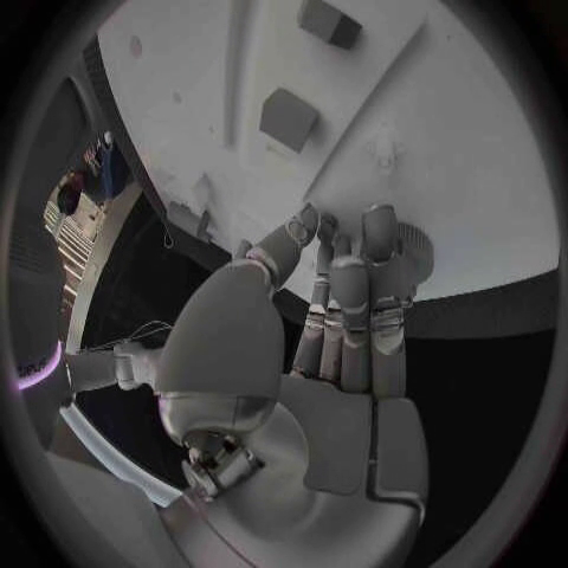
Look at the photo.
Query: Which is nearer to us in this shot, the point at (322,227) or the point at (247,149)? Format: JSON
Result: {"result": "point at (247,149)"}
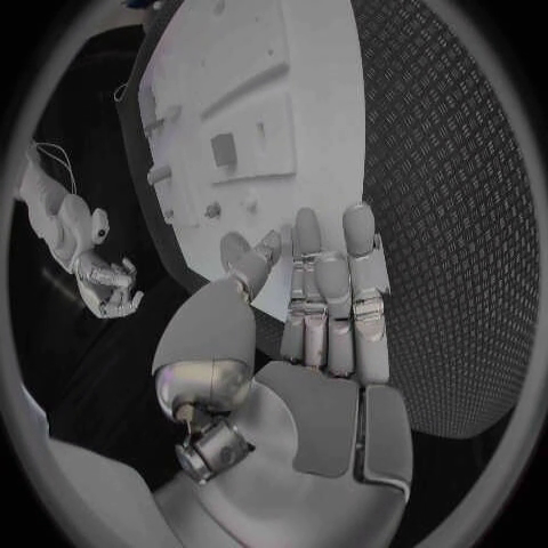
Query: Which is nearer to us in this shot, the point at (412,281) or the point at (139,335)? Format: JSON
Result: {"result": "point at (412,281)"}
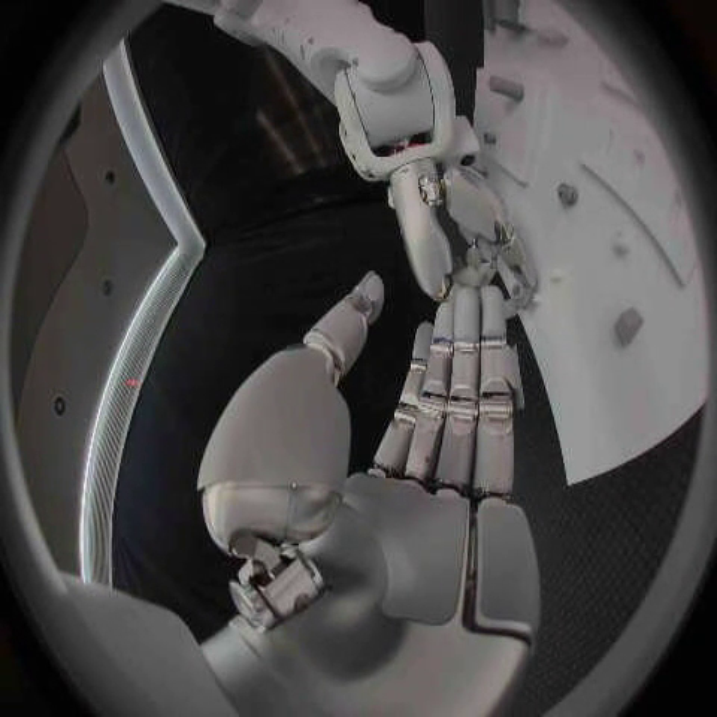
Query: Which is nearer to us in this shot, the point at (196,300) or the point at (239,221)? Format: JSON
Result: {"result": "point at (196,300)"}
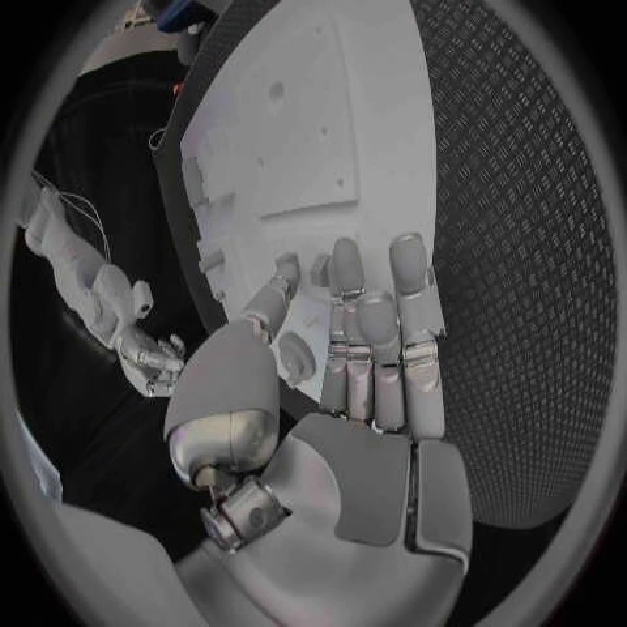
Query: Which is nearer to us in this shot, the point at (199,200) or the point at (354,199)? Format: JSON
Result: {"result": "point at (354,199)"}
